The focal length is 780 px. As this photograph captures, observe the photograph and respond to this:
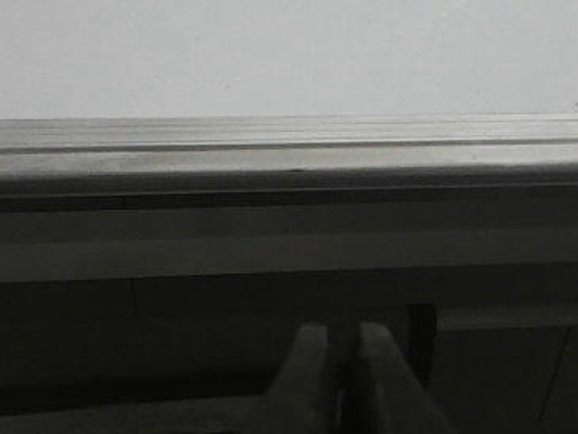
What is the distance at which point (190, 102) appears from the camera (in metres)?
0.24

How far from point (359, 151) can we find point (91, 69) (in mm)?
85

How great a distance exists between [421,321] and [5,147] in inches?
7.75

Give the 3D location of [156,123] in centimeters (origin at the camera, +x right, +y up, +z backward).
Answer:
(-4.0, 2.8, -23.8)

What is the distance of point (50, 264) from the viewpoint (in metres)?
0.28

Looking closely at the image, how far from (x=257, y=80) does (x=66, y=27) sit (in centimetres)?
6.0

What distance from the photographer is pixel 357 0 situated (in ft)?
0.81

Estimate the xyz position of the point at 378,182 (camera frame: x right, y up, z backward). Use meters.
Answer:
(0.028, 0.011, -0.241)

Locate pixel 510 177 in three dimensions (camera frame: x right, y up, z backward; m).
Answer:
(0.070, 0.012, -0.243)

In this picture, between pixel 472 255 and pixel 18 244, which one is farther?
pixel 472 255

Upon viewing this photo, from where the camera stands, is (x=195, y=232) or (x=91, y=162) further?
(x=195, y=232)

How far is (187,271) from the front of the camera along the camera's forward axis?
0.953 ft

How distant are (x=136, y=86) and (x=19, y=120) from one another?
1.36 inches

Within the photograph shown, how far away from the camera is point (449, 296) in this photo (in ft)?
1.13

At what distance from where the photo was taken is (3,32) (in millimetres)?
241

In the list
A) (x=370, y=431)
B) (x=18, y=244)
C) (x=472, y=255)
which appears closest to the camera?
(x=370, y=431)

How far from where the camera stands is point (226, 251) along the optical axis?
0.909 ft

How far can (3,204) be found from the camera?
0.24 meters

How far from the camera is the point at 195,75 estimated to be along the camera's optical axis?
24.2 cm

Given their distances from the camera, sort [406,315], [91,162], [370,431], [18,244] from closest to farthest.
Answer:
1. [370,431]
2. [91,162]
3. [18,244]
4. [406,315]

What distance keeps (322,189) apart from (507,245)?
8.5 cm

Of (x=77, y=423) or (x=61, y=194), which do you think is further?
(x=77, y=423)

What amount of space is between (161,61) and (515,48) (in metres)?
0.11
